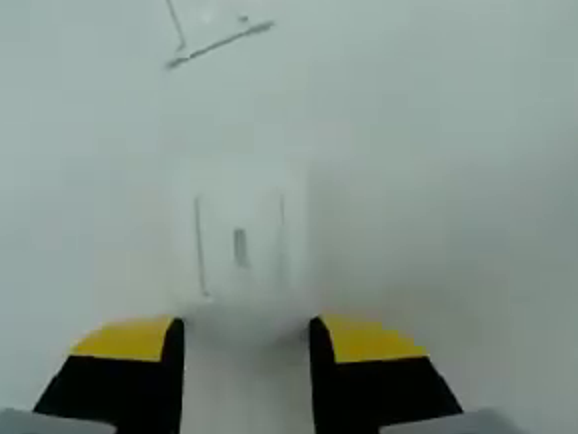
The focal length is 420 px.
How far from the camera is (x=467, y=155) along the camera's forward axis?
0.131m

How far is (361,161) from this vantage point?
0.131 m

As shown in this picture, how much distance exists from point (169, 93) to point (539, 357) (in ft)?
0.572

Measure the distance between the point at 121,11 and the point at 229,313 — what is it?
0.357 ft

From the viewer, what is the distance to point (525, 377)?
147mm

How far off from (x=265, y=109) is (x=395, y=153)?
0.044 m

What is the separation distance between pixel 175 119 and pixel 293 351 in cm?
8.7

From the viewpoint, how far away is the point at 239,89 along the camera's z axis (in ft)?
0.417

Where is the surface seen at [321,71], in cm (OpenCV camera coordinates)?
(1.1, -4.5, 12.6)

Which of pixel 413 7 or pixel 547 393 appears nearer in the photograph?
pixel 413 7

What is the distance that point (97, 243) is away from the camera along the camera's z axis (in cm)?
13.6

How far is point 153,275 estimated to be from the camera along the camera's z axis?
13.8 centimetres

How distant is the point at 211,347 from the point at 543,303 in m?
0.125

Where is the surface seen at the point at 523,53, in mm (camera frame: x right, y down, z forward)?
(85, -53, 125)

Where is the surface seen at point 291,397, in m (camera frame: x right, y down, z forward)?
(0.002, 0.066, 0.145)

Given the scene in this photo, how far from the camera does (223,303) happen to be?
139 mm

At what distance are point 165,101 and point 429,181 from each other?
0.089 m

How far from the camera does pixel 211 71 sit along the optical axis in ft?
0.413

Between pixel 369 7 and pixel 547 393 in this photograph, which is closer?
pixel 369 7

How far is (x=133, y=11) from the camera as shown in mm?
122
